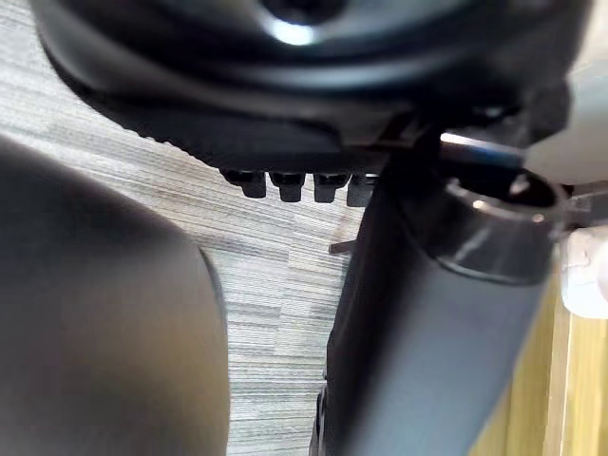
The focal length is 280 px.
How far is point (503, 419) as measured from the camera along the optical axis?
1.000 ft

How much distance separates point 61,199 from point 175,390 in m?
0.062

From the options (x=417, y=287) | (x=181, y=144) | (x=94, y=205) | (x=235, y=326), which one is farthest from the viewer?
(x=235, y=326)

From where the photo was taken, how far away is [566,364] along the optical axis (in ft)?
0.844

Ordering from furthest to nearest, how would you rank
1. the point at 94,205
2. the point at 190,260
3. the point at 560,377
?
1. the point at 560,377
2. the point at 190,260
3. the point at 94,205

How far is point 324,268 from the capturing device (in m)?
0.647

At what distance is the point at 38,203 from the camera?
0.309 feet

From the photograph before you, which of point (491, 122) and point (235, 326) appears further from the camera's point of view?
point (235, 326)

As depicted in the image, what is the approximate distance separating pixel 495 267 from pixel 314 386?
0.669 meters

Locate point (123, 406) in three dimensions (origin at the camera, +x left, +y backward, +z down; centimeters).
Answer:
(6.2, -9.0, 5.2)

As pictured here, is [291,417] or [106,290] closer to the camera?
[106,290]

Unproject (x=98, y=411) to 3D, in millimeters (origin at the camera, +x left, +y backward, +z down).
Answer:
(64, -83, 50)

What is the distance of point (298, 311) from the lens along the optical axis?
0.617 meters

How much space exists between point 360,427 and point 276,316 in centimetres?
56.6

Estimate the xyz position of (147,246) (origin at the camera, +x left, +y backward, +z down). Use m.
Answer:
(0.059, -0.100, 0.002)

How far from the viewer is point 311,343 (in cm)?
62.6

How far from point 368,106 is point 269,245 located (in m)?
0.559

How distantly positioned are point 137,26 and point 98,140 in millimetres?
564

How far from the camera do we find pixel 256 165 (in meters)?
0.066

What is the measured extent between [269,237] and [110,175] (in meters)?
0.290

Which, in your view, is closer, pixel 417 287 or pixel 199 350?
pixel 417 287

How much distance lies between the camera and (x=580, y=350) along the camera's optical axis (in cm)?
26.0

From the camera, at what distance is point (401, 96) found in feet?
0.138
